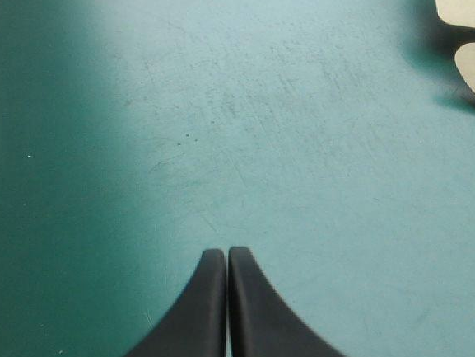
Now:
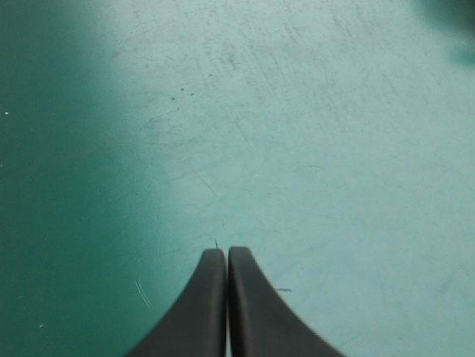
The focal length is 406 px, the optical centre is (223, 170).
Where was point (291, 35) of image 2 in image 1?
[285, 86]
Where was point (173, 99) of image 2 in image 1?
[179, 144]
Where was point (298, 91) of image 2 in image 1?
[291, 137]
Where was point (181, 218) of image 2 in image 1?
[186, 254]
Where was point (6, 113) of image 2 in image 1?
[28, 156]
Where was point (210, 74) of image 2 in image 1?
[212, 121]
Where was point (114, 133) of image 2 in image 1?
[125, 176]
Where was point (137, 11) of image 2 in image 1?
[146, 63]
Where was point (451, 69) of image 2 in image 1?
[428, 119]
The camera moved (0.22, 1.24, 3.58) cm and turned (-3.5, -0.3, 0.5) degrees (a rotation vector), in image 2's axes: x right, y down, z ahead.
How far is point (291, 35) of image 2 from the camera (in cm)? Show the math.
In image 1: (285, 86)
Lens distortion: small
With the camera's turn undone = (285, 86) rotated by (3.5, 0.3, -0.5) degrees = (287, 59)
Disparity in y = 59 - 35 = 24 px
Pixels from centre = 59 - 170 = -111 px
Depth = (focal length * move down - pixels from centre * move ahead) / disparity = (406 * 1.24 - (-111) * 3.58) / 24 = (503.44 - (-397.38)) / 24 = 900.82 / 24 = 37.5 cm
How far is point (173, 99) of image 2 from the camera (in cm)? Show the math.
In image 1: (179, 144)
Lens distortion: small
With the camera's turn undone = (179, 144) rotated by (3.5, 0.3, -0.5) degrees = (181, 119)
Disparity in y = 119 - 99 = 20 px
Pixels from centre = 119 - 170 = -51 px
Depth = (focal length * move down - pixels from centre * move ahead) / disparity = (406 * 1.24 - (-51) * 3.58) / 20 = (503.44 - (-182.58)) / 20 = 686.02 / 20 = 34.3 cm
